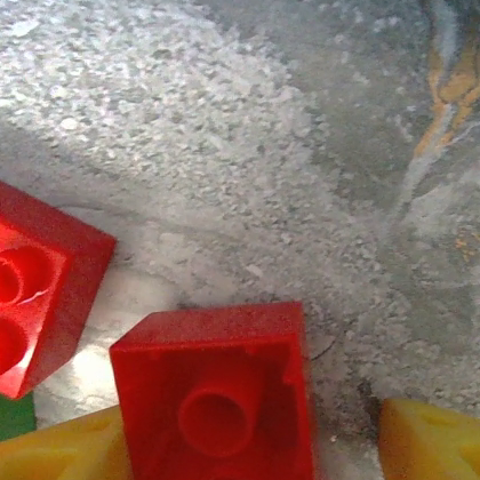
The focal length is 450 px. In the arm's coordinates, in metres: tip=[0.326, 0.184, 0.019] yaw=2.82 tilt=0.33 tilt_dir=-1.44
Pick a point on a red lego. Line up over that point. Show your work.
Red lego: pixel (0, 272)
Going straight down, the gripper lands at: (267, 422)
Error right in the image ≈ -0.044 m
Error up in the image ≈ 0.035 m
Image right, in the arm's axes = (cos(yaw), sin(yaw)) = (cos(2.82), sin(2.82)) = (-0.949, 0.316)
Image up, in the arm's axes = (-sin(yaw), cos(yaw)) = (-0.316, -0.949)
Move = error right × image right + error up × image up = -0.044 × (-0.949, 0.316) + 0.035 × (-0.316, -0.949) = (0.031, -0.047) m
Target = tip + move = (0.326, 0.184) + (0.031, -0.047) = (0.357, 0.137) m
Distance to move = √(0.031² + (-0.047)²) = 0.056 m
Lined up before moving (within 0.02 m)? 0.056 ≥ 0.02, so no
